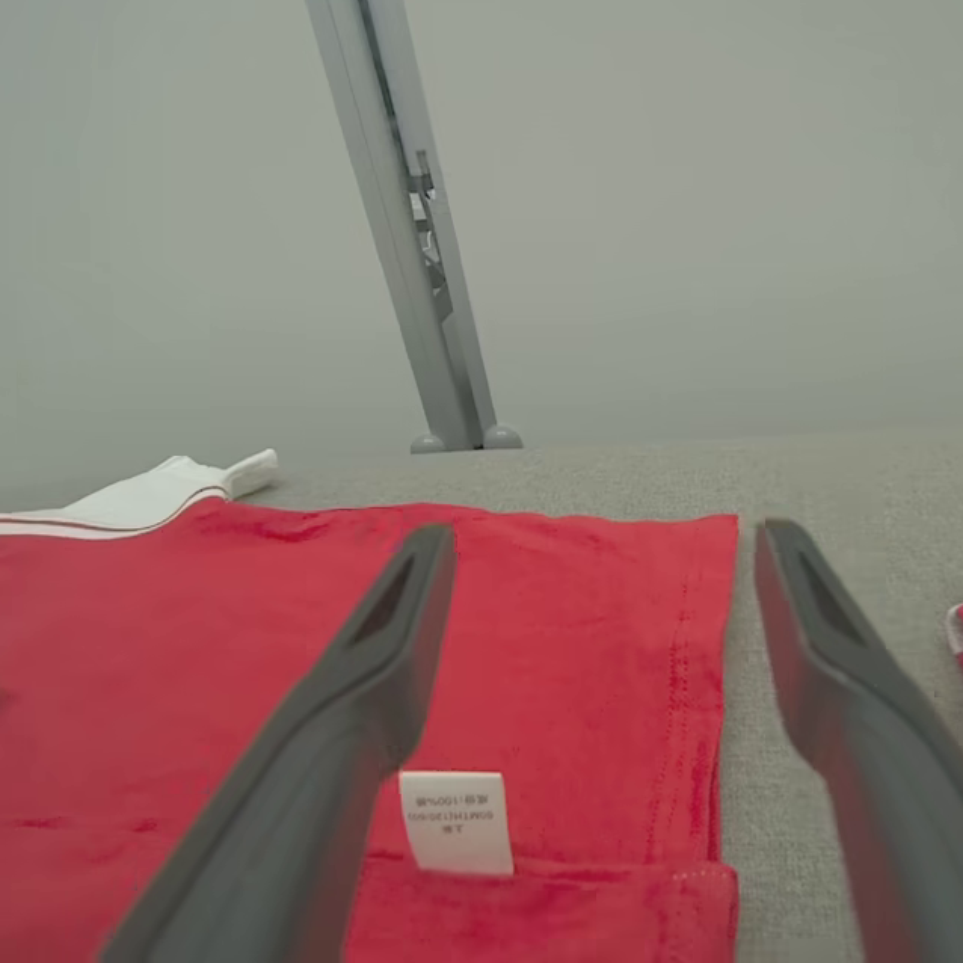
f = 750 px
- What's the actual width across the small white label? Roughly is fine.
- 1 inch
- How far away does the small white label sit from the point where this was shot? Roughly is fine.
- 7 inches
